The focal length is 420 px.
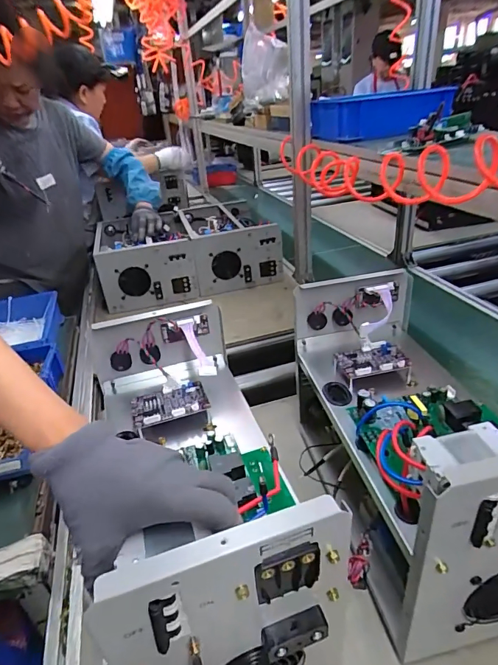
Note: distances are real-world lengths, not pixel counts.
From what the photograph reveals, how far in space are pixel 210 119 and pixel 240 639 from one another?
7.073 ft

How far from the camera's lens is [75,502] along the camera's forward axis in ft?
0.932

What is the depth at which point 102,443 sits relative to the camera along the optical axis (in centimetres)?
30.8

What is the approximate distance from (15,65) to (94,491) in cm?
106.1

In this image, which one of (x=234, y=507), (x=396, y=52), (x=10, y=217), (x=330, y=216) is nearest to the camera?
(x=234, y=507)

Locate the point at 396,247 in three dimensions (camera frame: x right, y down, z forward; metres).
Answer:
(0.465, -0.268, 1.311)

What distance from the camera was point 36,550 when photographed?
55.0cm

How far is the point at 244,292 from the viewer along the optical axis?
4.115ft

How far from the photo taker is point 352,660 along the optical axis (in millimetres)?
428

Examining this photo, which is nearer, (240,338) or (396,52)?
(240,338)

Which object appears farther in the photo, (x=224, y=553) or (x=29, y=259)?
(x=29, y=259)

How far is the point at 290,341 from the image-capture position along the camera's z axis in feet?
3.378

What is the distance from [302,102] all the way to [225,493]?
1.001 metres

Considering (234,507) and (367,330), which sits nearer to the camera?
(234,507)

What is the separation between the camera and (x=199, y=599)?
27.7 cm

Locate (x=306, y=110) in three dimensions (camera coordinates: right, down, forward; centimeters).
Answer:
(14.0, -54.4, 102.3)

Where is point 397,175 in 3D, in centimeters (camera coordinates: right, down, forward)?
(26.6, -28.0, 74.5)

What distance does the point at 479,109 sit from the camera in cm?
133.9

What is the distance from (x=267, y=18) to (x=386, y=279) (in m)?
2.336

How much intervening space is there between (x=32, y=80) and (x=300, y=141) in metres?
0.695

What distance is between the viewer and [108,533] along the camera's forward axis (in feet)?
0.925

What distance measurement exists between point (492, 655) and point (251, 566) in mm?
339

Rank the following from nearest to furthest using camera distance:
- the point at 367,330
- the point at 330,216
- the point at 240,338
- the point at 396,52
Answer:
the point at 367,330
the point at 240,338
the point at 330,216
the point at 396,52
